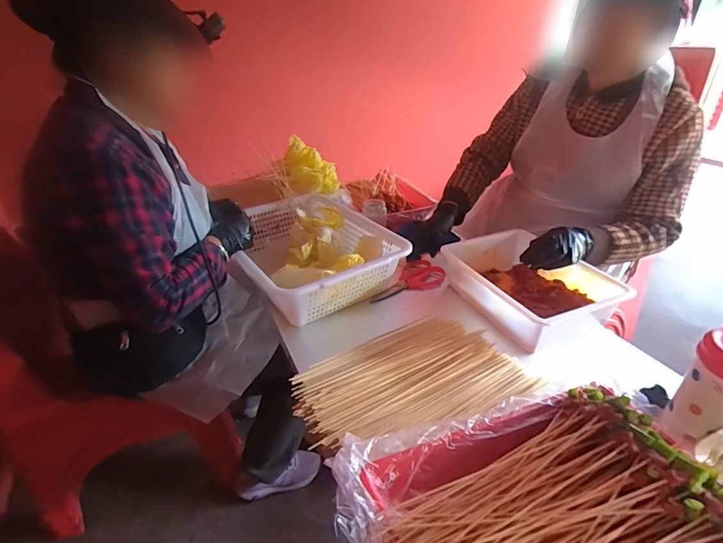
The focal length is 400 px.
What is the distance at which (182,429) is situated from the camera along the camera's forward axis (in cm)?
98.8

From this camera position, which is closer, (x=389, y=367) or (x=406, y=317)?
(x=389, y=367)

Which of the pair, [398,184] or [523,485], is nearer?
[523,485]

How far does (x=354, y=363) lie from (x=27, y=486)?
91.8 centimetres

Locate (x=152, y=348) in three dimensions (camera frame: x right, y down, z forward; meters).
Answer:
(-0.390, 0.143, 0.722)

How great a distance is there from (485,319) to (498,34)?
1.937 meters

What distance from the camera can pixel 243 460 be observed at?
3.378ft

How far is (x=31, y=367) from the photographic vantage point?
2.617 ft

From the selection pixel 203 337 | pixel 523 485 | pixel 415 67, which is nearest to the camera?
pixel 523 485

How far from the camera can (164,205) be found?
67.3cm

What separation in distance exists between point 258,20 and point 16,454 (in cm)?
153.7

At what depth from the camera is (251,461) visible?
3.368 feet

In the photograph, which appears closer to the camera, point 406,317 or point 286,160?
point 406,317

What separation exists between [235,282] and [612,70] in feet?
3.294

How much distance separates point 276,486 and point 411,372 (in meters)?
0.643

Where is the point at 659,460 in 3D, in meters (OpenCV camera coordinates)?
(0.323, 0.206, 0.438)

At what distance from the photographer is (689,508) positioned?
1.348 ft

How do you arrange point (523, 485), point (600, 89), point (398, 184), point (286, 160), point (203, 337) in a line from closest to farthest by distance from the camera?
point (523, 485) → point (203, 337) → point (600, 89) → point (286, 160) → point (398, 184)

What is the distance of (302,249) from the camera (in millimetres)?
932

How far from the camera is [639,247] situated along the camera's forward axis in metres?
0.914

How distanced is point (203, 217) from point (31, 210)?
283 mm

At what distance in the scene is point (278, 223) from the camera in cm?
107.9

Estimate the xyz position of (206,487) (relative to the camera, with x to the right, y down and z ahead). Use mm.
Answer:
(-414, 578, 1036)
